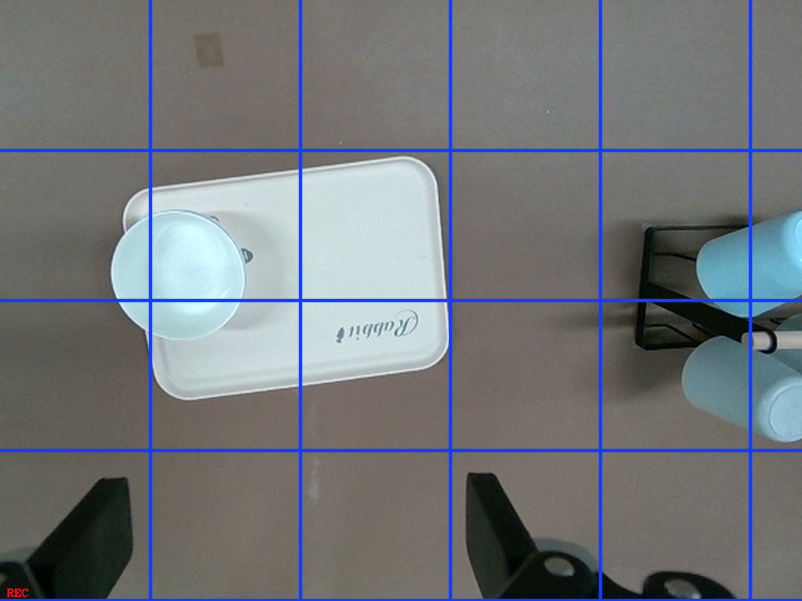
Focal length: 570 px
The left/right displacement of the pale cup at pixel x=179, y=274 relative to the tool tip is 144 mm to the left.
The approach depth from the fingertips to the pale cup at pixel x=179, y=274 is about 393 mm.
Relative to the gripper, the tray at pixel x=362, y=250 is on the right.
